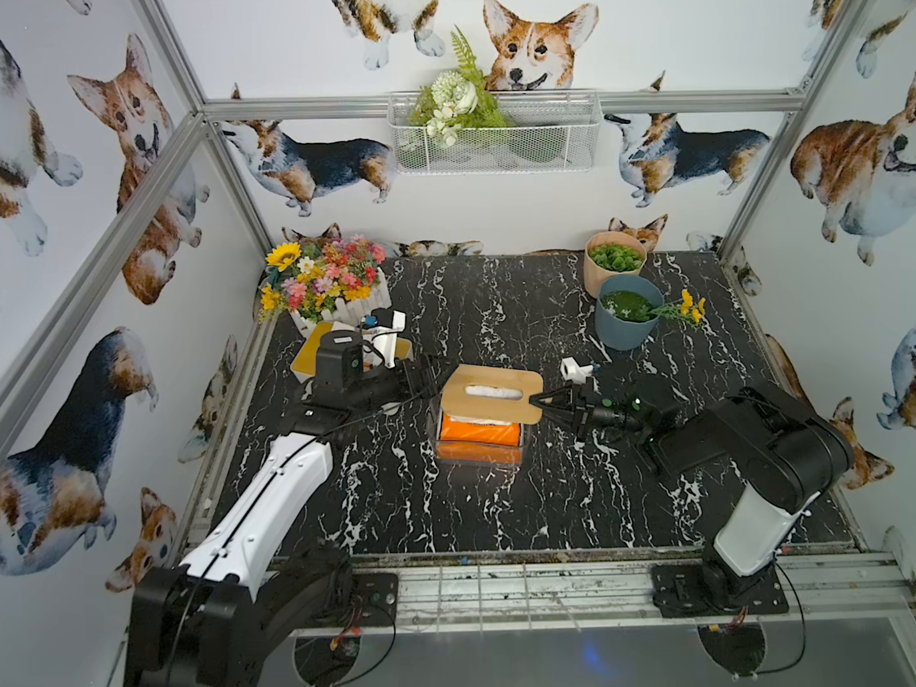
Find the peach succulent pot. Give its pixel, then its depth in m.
(606, 254), 1.069 m
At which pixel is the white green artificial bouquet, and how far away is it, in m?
(454, 100), 0.801 m
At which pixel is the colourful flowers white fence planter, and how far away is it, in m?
(328, 277), 0.963 m
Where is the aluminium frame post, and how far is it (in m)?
(803, 100), 0.935 m
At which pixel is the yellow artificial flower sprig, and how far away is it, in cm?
(683, 309), 93.3 cm
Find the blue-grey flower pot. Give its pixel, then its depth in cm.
(624, 316), 103.1 cm
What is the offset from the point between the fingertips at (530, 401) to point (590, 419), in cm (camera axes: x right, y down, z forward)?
9.1, 2.0, -4.4
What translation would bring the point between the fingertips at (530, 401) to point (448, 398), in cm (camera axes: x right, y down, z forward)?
-14.0, -0.5, 0.0
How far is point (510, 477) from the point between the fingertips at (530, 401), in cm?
17.2
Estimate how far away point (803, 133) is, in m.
0.983
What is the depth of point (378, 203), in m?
1.148
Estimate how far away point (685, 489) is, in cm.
86.5
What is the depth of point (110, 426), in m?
0.706
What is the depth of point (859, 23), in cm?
82.7
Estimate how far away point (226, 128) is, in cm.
98.3
